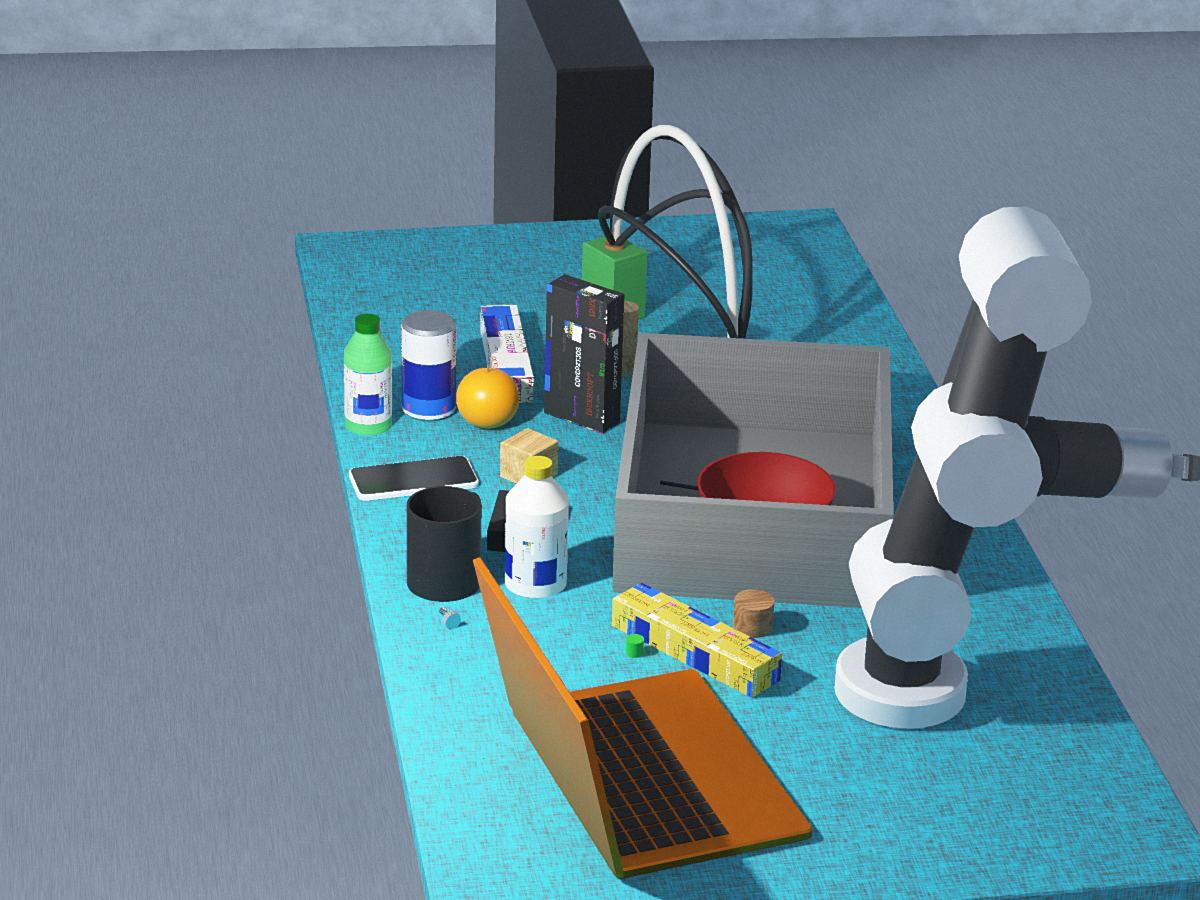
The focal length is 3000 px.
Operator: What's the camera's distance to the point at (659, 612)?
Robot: 3.20 m
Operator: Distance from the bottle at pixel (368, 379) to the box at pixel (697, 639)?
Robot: 0.62 m
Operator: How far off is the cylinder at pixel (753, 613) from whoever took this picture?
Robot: 3.21 m
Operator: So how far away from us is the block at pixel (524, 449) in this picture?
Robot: 3.48 m
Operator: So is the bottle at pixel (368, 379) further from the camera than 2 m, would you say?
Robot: yep
